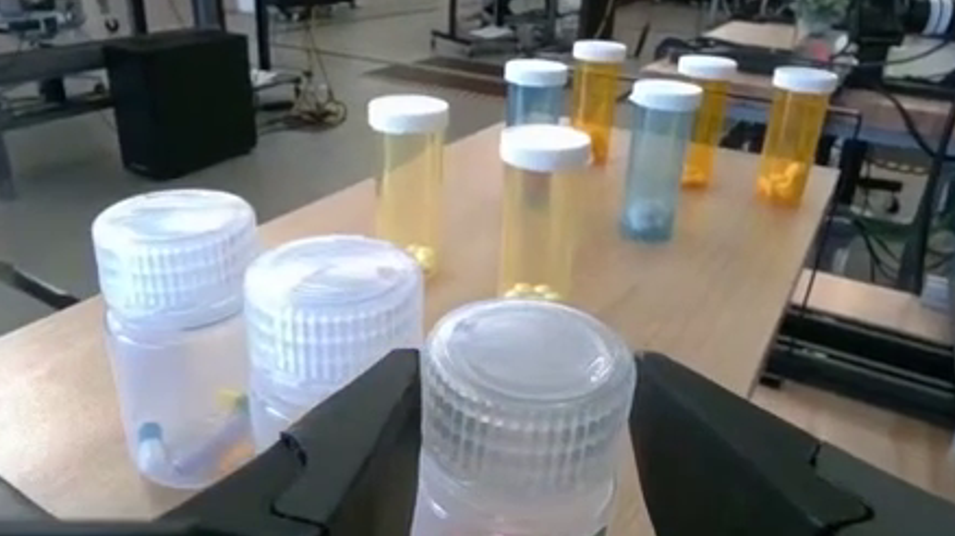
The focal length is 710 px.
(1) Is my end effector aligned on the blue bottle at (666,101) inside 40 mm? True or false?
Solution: false
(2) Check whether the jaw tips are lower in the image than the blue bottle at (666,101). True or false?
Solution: True.
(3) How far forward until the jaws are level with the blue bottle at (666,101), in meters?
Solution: 0.180 m or so.
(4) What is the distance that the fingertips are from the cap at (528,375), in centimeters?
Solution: The gap is 0.9 cm.
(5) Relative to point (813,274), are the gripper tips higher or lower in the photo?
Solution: In the photo, the gripper tips appear lower than point (813,274).
